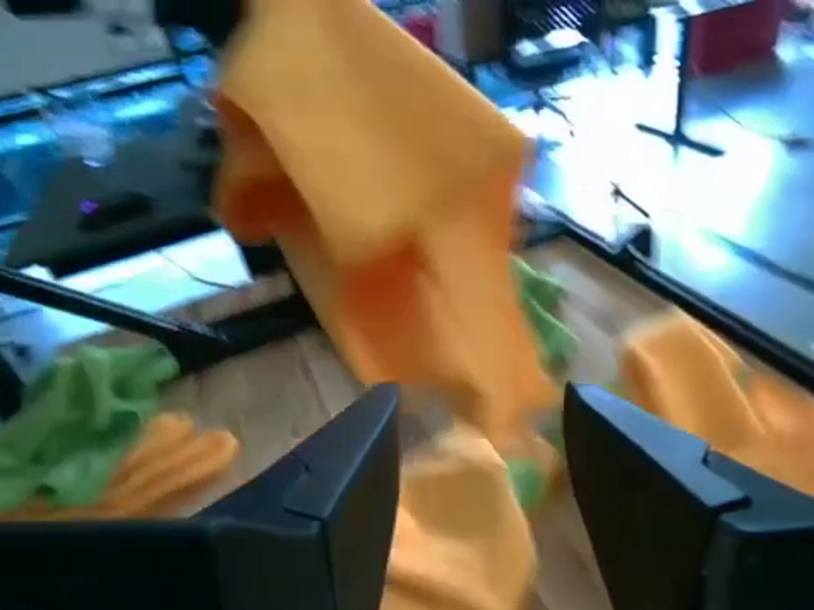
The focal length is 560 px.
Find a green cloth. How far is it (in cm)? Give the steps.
Location: (52, 456)
Edge pixels: (10, 508), (138, 348)
Size in pixels = √((138 − 10)² + (508 − 348)²) = 205 px
Actual size ≈ 20.8 cm
Distance = focal length × actual size ÷ size in pixels = 560 × 20.8 ÷ 205 = 56.8 cm
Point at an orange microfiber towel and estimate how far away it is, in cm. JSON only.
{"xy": [688, 379], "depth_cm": 45.4}
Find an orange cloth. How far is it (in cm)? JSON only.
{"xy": [180, 456], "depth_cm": 53.5}
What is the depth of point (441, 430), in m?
0.54
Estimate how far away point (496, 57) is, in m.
2.35
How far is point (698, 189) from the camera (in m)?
2.76
